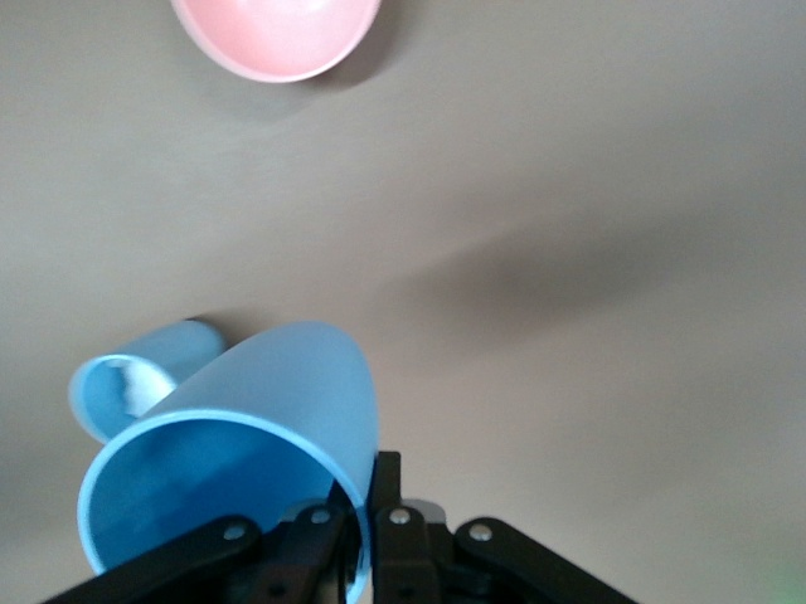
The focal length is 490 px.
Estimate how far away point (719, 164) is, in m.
0.37
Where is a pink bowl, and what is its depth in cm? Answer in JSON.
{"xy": [267, 40], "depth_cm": 33.6}
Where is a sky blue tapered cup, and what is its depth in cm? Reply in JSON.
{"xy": [270, 458], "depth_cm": 19.0}
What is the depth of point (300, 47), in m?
0.34
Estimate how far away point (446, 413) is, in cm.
44.9
